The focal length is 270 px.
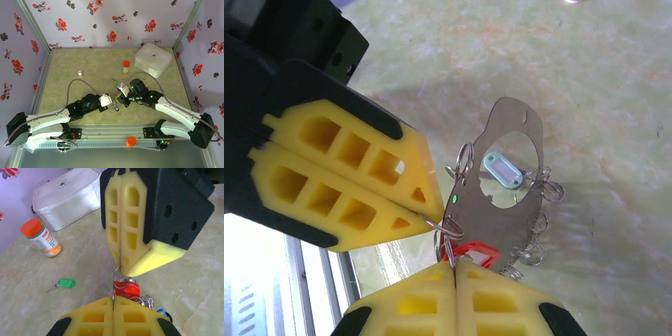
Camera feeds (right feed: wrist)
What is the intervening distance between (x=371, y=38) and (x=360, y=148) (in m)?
0.42

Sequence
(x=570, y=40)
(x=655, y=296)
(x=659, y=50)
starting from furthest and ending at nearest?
1. (x=570, y=40)
2. (x=659, y=50)
3. (x=655, y=296)

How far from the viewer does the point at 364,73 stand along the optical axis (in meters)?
0.41

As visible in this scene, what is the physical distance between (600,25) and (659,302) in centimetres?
31.4

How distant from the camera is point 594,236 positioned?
0.24 meters

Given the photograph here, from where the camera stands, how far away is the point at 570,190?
26.0 centimetres

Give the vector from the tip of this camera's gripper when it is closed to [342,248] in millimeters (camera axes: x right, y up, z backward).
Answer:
(-39, 9, 0)

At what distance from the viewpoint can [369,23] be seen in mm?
465

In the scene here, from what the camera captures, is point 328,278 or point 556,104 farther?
point 556,104

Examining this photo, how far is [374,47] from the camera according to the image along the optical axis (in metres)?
0.43

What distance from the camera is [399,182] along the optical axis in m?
0.09

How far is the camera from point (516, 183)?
273 mm

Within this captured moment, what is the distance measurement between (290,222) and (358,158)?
0.097 feet

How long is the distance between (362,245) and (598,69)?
0.33 m

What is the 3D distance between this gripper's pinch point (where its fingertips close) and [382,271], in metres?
0.20

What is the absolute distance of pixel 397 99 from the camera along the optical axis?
369mm

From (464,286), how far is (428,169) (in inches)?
1.62

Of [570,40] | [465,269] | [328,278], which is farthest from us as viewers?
[570,40]

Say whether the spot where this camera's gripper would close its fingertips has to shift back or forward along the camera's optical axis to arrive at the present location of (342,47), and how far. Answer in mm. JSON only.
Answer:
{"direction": "forward", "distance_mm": 29}

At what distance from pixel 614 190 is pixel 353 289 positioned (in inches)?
10.59

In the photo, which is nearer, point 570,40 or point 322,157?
point 322,157

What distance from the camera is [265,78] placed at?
77 millimetres

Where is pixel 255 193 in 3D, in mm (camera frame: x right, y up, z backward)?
(-59, -8, -82)

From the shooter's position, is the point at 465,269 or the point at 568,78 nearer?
the point at 465,269

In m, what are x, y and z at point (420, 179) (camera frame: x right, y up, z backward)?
(-0.010, -0.004, -0.094)

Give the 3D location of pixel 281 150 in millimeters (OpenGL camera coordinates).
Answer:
(-51, 6, -81)

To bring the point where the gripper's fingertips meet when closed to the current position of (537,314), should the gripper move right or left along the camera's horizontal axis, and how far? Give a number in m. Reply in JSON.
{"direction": "right", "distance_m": 0.018}
